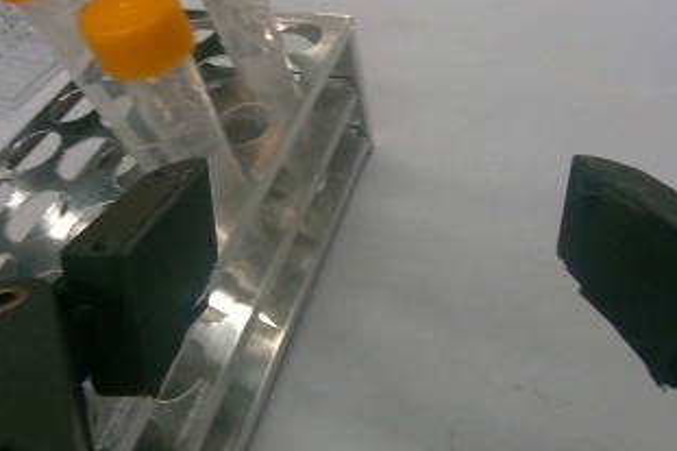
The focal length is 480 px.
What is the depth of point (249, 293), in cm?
14.9
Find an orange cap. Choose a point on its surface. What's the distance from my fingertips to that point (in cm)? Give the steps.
Where the fingertips would meet: pixel (391, 216), depth ≈ 11.2 cm
Orange cap: pixel (136, 27), depth ≈ 9.3 cm
Forward = object depth - fingertip depth = 9.3 - 11.2 = -1.9 cm
Right of the fingertips ≈ -5.2 cm
Down from the fingertips ≈ -3.9 cm
Distance = √(forward² + right² + down²) = √((-1.9)² + (-5.2)² + (-3.9)²) = 6.8 cm
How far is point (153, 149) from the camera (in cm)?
15.2
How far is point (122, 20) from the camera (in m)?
0.09
